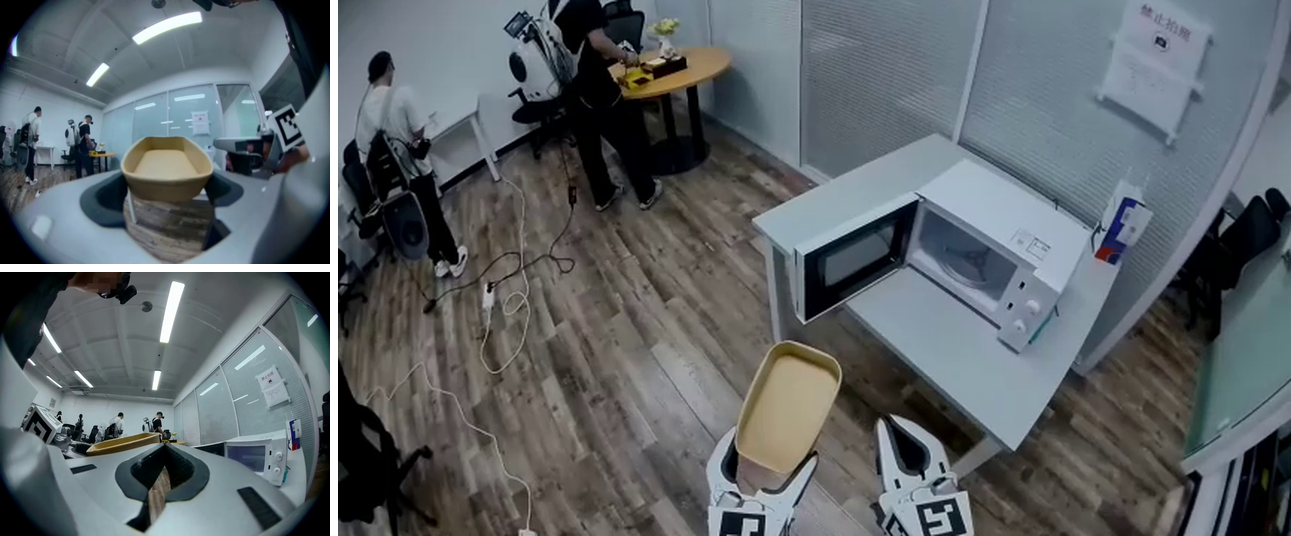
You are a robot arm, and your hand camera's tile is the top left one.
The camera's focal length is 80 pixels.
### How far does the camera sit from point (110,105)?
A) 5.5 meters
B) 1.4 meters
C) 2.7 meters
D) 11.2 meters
C)

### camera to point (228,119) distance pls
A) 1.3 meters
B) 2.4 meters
A)

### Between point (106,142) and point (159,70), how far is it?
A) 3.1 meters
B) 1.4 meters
A)

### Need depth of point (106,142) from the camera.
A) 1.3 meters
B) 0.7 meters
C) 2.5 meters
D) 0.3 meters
C)

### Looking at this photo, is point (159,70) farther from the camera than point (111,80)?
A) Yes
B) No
B)

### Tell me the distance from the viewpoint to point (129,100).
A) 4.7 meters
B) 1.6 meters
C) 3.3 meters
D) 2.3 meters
D)

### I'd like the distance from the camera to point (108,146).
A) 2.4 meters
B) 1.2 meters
A)

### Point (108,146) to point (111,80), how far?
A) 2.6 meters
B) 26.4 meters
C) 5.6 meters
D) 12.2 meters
A)

